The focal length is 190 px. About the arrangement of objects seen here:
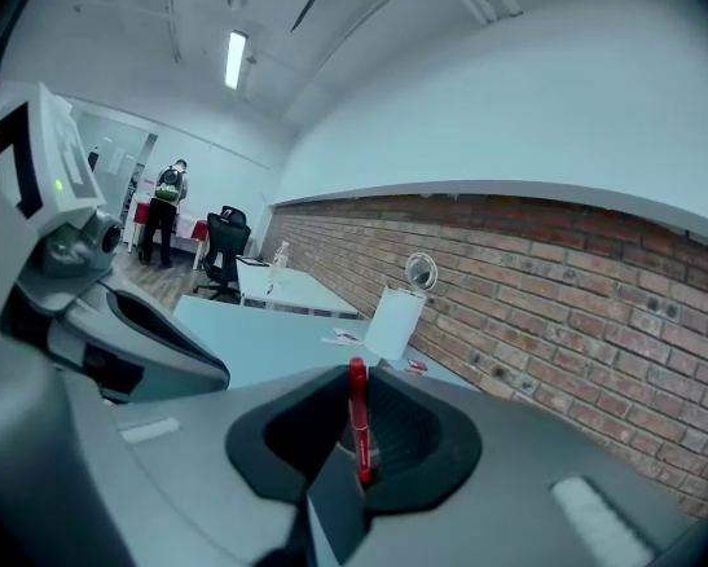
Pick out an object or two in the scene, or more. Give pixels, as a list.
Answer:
- red pen (356, 418)

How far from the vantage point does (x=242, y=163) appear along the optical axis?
278.0 centimetres

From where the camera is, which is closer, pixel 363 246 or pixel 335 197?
pixel 363 246

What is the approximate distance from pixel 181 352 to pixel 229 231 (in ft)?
6.218

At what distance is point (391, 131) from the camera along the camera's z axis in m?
0.943

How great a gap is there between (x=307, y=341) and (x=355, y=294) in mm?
588

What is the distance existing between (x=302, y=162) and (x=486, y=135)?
7.487 feet

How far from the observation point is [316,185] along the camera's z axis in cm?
159.7

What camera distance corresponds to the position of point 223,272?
1726 mm

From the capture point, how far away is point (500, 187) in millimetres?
504

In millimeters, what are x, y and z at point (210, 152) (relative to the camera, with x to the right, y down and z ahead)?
(-2419, -2160, 2447)

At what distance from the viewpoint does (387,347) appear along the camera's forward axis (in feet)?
1.888

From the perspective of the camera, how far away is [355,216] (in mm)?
1260

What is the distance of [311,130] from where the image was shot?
2.410 meters

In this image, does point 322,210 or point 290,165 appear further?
point 290,165

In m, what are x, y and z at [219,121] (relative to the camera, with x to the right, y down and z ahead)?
(-2.316, -2.726, 2.327)

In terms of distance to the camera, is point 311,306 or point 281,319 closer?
point 281,319

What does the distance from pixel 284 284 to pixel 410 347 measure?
2.356 feet
